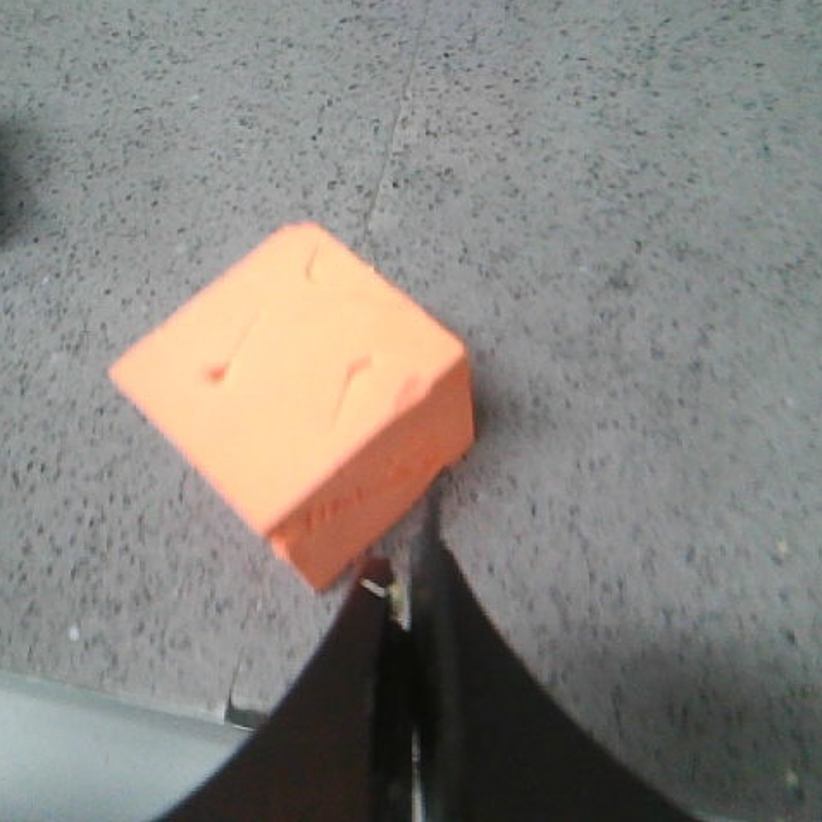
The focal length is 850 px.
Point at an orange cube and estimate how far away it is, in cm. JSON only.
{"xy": [304, 383], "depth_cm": 19.3}
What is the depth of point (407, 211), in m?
0.287
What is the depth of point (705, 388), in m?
0.245
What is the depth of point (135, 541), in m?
0.246
